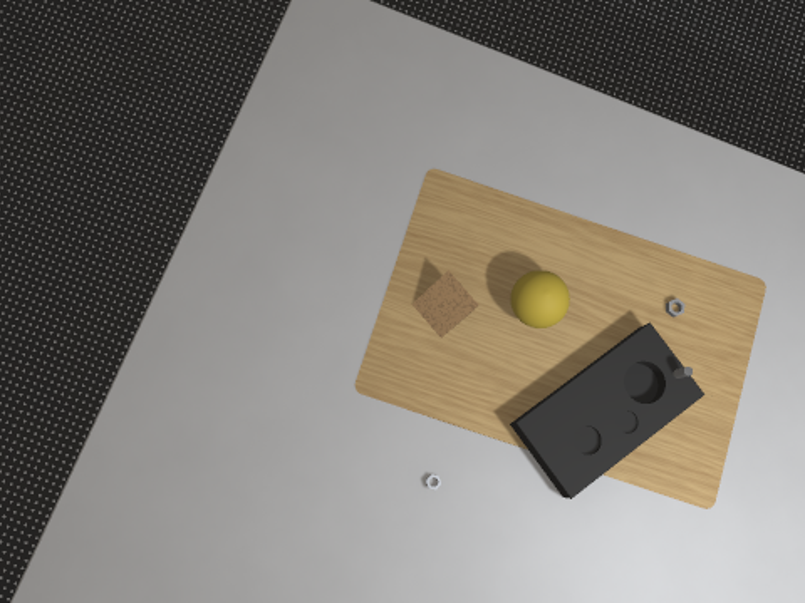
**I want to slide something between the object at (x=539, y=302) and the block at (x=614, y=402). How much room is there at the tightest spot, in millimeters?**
about 52 mm

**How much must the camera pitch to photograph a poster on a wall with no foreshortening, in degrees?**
about 78 deg

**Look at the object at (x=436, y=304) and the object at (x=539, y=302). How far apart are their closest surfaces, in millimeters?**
about 32 mm

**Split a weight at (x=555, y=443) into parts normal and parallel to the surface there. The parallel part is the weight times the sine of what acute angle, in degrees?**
about 0 deg

